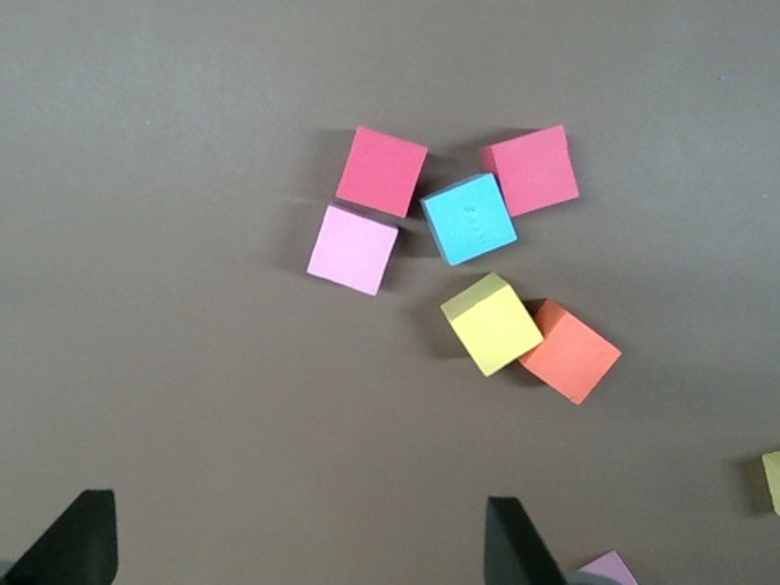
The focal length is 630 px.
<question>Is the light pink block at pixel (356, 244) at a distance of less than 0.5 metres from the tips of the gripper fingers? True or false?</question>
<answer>True.</answer>
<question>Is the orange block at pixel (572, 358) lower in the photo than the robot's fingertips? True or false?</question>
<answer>False.</answer>
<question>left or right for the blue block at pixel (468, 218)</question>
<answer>right</answer>
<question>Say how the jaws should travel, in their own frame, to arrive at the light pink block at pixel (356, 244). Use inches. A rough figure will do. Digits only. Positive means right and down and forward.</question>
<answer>[+1, -3, +15]</answer>
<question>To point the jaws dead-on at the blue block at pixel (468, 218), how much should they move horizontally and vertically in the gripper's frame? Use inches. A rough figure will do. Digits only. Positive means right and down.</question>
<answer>[+4, -4]</answer>
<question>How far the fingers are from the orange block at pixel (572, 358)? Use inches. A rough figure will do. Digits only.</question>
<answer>17</answer>
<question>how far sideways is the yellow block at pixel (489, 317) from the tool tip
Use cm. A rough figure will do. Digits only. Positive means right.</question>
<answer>+13</answer>
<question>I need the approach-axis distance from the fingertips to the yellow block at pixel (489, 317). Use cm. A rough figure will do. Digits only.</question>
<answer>37</answer>
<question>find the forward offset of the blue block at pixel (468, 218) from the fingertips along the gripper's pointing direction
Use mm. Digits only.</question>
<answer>361</answer>
